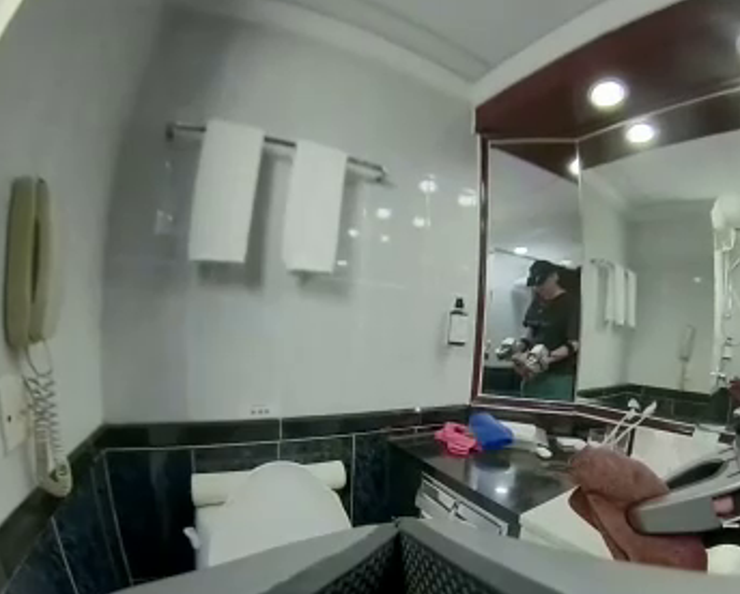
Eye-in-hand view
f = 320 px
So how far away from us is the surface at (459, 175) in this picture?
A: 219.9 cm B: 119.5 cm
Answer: B: 119.5 cm
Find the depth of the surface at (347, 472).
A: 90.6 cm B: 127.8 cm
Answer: A: 90.6 cm
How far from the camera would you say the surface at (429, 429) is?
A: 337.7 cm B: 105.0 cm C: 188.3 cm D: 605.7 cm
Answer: B: 105.0 cm
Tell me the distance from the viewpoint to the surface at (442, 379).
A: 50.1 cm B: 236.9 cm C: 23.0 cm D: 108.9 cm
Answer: D: 108.9 cm
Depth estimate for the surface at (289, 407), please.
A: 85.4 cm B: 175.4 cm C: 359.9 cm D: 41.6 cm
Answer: A: 85.4 cm
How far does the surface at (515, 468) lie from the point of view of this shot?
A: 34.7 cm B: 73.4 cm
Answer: B: 73.4 cm
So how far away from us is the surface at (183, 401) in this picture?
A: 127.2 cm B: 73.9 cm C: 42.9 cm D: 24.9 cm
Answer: B: 73.9 cm
